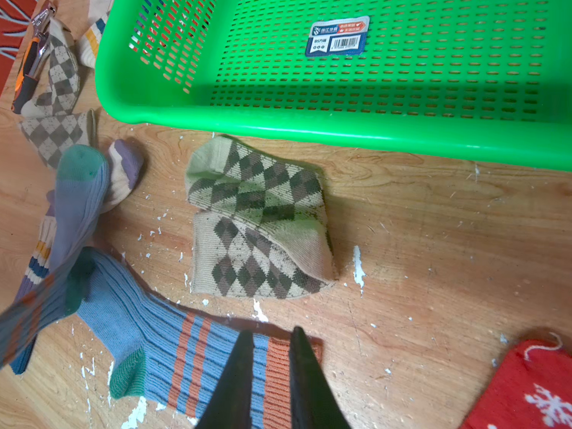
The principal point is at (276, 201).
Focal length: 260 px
x, y, z in mm of the argyle sock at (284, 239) relative to the camera (x right, y down, z forward)?

(8, 26, 172)

